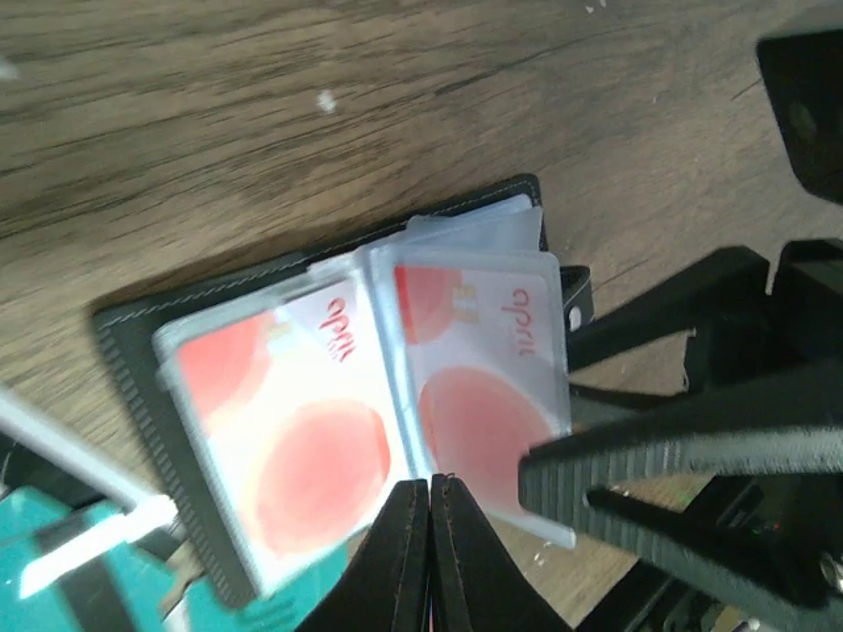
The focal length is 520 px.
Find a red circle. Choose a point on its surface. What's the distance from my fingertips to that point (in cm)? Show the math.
Where the fingertips would meet: pixel (430, 508), depth ≈ 9.5 cm
Red circle: pixel (426, 289), depth ≈ 16.0 cm
Forward = object depth − fingertip depth = 16.0 − 9.5 = 6.5 cm
Right of the fingertips ≈ -0.1 cm
Down from the fingertips ≈ -4.4 cm
Straight-line distance = √(forward² + right² + down²) = √(6.5² + (-0.1)² + (-4.4)²) = 7.8 cm
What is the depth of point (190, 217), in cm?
13.6
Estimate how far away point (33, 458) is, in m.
0.127
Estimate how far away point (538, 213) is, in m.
0.193
